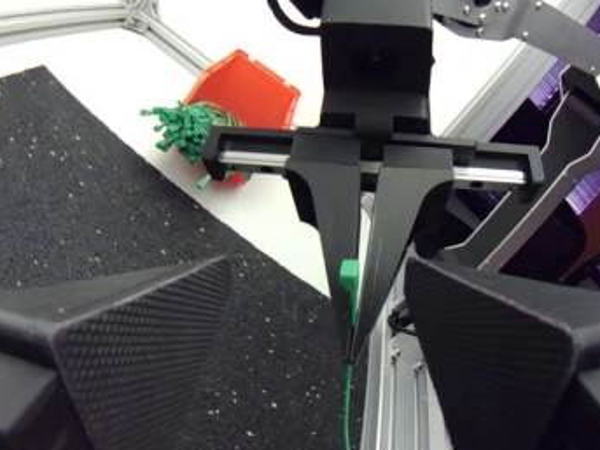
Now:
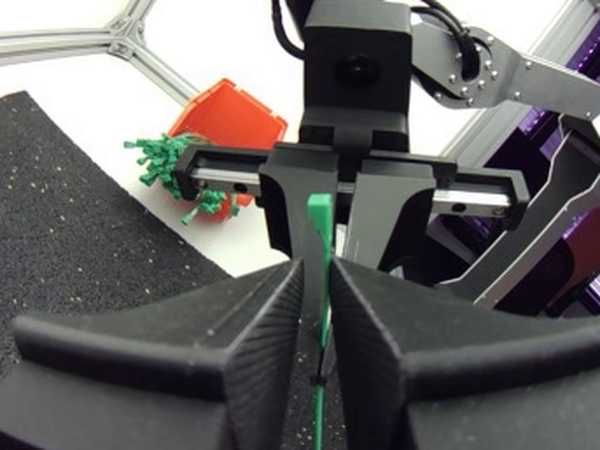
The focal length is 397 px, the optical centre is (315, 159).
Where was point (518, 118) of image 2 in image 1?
[529, 88]
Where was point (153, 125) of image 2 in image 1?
[168, 95]
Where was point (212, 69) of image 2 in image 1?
[223, 41]
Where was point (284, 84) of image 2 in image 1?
[296, 55]
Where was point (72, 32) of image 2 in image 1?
[87, 8]
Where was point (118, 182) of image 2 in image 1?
[135, 150]
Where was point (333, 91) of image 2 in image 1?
moved
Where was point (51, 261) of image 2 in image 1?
[71, 224]
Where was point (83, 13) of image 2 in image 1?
out of view
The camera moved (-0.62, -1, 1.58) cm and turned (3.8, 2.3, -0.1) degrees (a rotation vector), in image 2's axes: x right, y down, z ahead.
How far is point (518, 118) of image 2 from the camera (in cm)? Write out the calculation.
Same point in image 1: (529, 88)
Lens distortion: too large to triangulate
Estimated depth ~ 71.1 cm
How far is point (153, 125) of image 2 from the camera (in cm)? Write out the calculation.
Same point in image 1: (168, 95)
Lens distortion: too large to triangulate
Estimated depth ~ 64.4 cm
